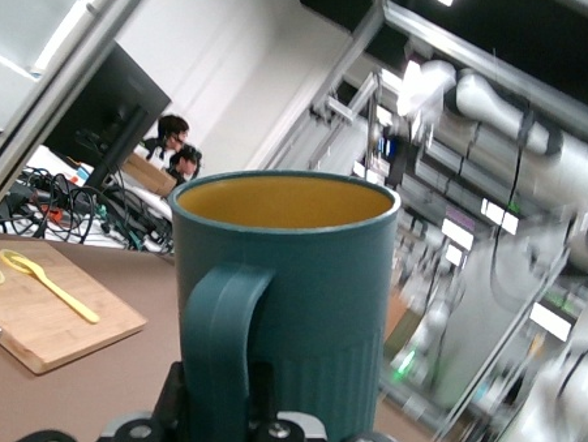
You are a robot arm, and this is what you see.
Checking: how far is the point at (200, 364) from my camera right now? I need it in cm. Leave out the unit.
12.8
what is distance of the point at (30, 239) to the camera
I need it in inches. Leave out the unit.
34.1
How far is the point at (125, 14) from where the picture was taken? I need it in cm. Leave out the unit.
69.5
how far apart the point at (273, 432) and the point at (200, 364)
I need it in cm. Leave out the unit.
2.5
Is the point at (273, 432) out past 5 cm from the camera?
Yes.
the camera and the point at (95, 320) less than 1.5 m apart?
Yes.
